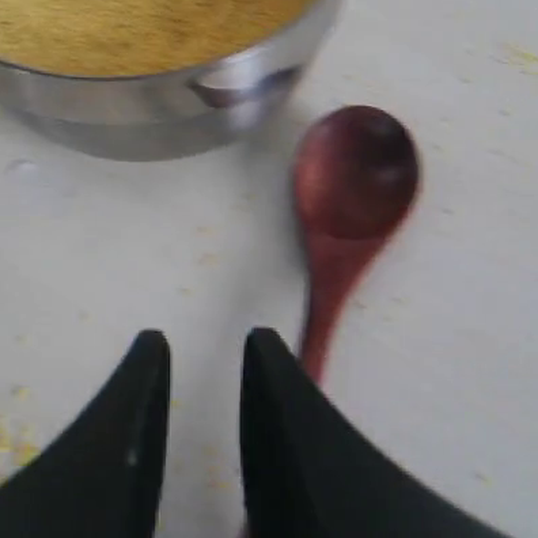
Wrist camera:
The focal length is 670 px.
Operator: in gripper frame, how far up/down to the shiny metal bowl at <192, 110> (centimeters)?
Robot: It's 2.8 centimeters up.
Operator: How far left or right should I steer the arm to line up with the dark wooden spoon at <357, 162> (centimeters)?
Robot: It's 5.0 centimeters to the right.
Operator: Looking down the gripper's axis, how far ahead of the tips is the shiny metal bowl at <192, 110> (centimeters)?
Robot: It's 8.8 centimeters.
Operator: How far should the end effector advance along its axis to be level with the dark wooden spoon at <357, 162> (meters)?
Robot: About 0.107 meters.
